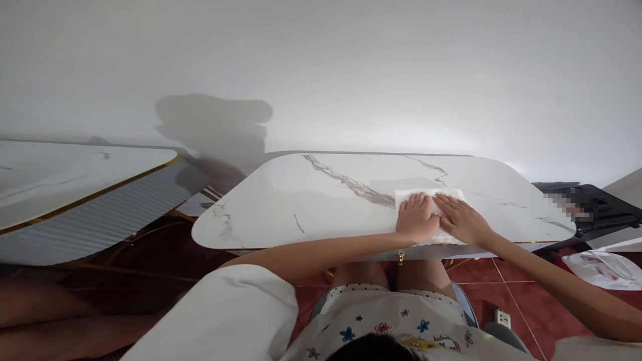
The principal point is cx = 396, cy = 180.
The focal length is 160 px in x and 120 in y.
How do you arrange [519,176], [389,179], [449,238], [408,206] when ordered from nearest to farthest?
[449,238] → [408,206] → [389,179] → [519,176]

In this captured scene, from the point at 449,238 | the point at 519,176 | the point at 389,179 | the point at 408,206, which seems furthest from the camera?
the point at 519,176

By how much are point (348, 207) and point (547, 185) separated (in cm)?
114.8

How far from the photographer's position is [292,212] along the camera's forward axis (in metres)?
0.348

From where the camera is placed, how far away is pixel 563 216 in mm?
419

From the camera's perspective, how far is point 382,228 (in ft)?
1.073

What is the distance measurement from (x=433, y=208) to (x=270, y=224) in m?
0.339

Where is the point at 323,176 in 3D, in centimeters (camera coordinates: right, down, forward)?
(-21.4, -1.5, 46.7)

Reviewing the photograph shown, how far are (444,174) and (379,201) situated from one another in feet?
0.840

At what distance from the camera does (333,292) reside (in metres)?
0.441

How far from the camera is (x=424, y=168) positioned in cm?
53.9

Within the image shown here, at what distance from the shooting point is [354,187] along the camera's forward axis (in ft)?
1.424

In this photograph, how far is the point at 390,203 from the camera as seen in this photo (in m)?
0.391

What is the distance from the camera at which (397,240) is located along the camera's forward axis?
24.9 centimetres

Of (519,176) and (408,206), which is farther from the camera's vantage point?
(519,176)

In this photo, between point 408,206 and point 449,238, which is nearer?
point 449,238

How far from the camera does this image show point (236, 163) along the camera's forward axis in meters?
0.714

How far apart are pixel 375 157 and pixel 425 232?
404mm

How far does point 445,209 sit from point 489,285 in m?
1.116

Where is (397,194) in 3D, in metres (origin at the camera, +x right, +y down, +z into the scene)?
(0.002, 0.042, 0.382)

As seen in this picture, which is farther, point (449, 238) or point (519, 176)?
point (519, 176)

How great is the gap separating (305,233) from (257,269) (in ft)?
0.431

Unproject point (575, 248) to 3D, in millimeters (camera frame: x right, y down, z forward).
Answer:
(1594, 800, 1428)
